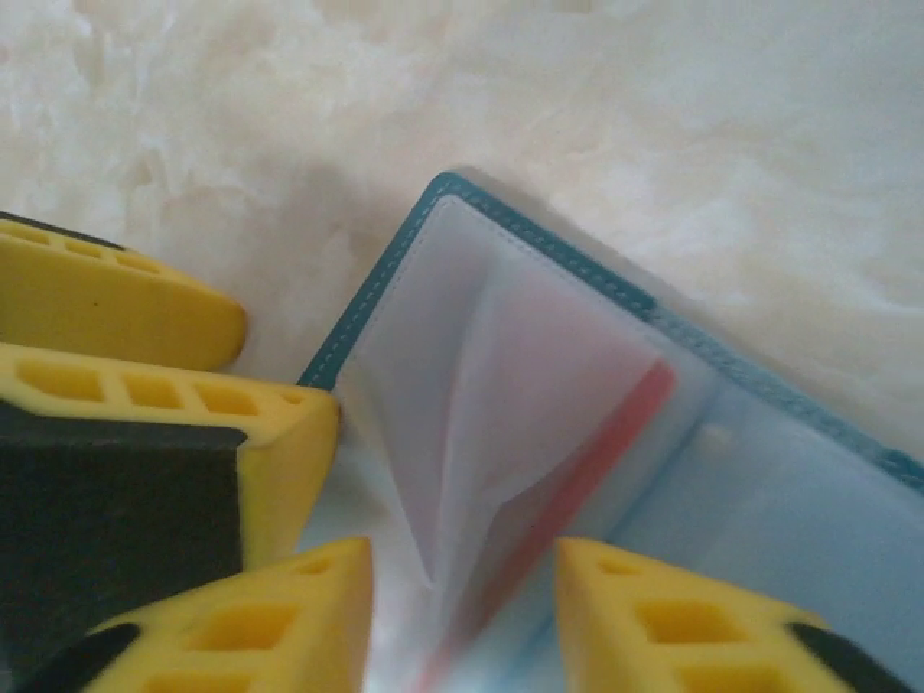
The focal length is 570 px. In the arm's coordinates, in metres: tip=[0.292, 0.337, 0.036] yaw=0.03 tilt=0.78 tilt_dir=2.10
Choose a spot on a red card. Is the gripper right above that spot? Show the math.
Red card: at (607, 446)
Spot straight below the gripper: (499, 555)
Error right in the picture ≈ 0.021 m
Error up in the picture ≈ 0.019 m
Picture right, in the arm's axes = (cos(yaw), sin(yaw)) = (cos(0.03), sin(0.03)) = (1.000, 0.030)
Picture up, in the arm's axes = (-sin(yaw), cos(yaw)) = (-0.030, 1.000)
Move = error right · picture right + error up · picture up = 0.021 · (1.000, 0.030) + 0.019 · (-0.030, 1.000) = (0.020, 0.020) m
New position = tip + move = (0.292, 0.337) + (0.020, 0.020) = (0.312, 0.357) m
Distance to move = √(0.020² + 0.020²) = 0.028 m
Lined up (within 0.02 m)? 0.028 ≥ 0.02, so no
